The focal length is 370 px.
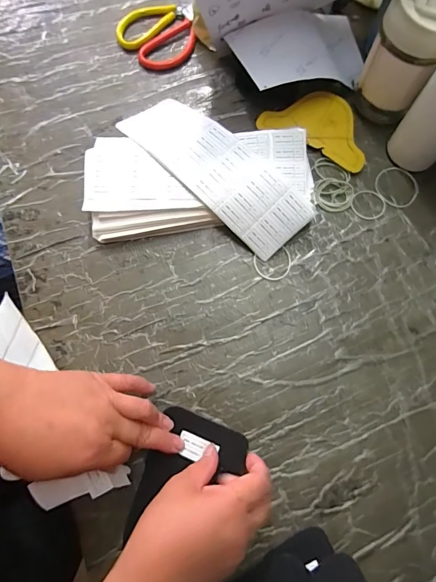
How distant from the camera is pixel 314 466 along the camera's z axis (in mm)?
389

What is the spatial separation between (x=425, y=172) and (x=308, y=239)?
18.4 cm

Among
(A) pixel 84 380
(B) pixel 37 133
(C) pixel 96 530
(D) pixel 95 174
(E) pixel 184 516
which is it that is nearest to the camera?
(E) pixel 184 516

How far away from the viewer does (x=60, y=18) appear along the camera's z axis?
0.516m

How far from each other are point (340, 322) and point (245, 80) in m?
0.344

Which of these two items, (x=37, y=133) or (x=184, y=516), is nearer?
(x=184, y=516)

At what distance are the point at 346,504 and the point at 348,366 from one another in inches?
5.11

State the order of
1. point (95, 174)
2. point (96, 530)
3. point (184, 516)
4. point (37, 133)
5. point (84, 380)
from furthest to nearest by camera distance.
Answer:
1. point (37, 133)
2. point (95, 174)
3. point (96, 530)
4. point (84, 380)
5. point (184, 516)

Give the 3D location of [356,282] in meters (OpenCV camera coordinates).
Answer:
(0.163, -0.012, 0.425)

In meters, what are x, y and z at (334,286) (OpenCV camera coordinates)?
(0.136, -0.007, 0.425)

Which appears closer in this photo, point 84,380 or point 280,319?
point 84,380

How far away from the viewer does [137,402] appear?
1.169 feet

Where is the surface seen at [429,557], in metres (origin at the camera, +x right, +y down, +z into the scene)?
(0.202, 0.251, 0.368)

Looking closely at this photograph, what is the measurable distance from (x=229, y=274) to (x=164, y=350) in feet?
0.364

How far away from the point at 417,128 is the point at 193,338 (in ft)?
1.150

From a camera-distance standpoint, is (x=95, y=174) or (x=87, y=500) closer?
(x=87, y=500)

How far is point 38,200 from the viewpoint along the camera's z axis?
0.461 m

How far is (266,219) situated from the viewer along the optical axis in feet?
1.371

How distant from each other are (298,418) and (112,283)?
0.827 ft

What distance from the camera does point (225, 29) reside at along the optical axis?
1.452 feet

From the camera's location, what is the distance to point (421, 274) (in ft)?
1.387

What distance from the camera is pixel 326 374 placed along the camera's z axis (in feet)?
1.337

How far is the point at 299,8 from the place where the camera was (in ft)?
1.470
